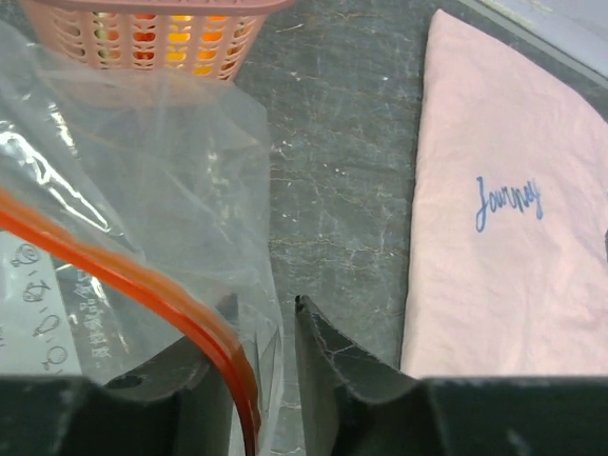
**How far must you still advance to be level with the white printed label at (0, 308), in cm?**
2.2 cm.

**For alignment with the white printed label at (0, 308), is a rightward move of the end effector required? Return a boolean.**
False

